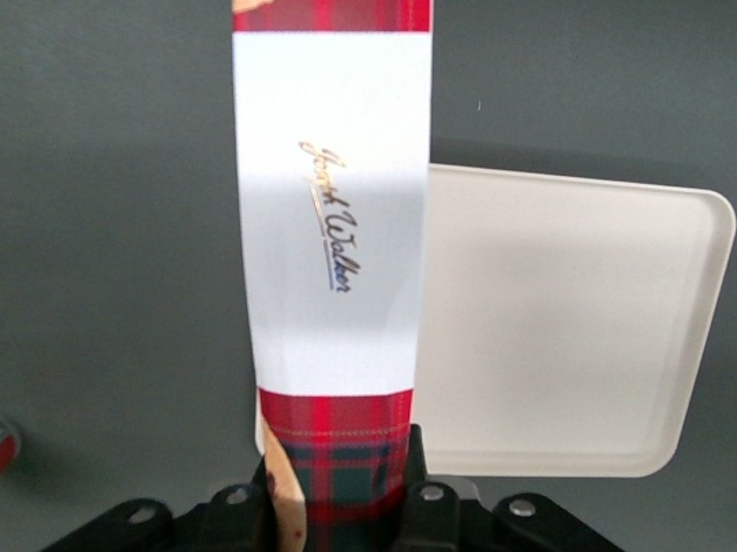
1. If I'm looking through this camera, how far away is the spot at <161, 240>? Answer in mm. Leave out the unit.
407
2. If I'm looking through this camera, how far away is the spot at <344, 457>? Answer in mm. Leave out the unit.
117
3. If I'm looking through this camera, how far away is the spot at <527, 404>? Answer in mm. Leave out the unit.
475
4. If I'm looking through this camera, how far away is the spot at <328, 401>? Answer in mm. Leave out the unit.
115
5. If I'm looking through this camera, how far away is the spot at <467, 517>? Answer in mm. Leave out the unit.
113
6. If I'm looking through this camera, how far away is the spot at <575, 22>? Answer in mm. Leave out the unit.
390
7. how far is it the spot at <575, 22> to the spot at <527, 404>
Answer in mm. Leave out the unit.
318
